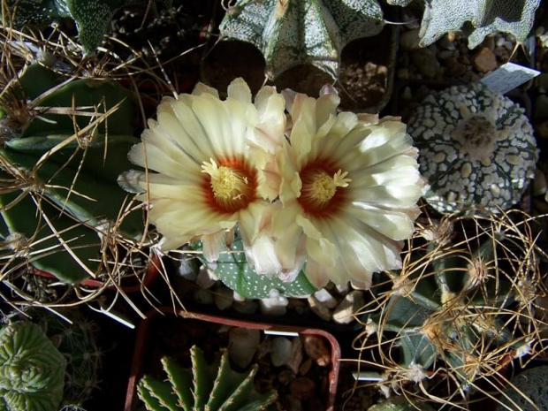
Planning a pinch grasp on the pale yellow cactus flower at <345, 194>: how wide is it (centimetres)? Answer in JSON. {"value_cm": 5.7}
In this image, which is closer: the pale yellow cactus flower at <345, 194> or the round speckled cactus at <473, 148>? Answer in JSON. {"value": "pale yellow cactus flower"}
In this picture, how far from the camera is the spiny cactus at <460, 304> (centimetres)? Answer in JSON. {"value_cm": 31.8}
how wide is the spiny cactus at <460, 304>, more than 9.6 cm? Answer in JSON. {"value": false}
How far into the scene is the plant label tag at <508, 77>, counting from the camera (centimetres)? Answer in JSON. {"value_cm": 35.1}
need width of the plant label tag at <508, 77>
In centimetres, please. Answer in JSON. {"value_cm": 1.1}
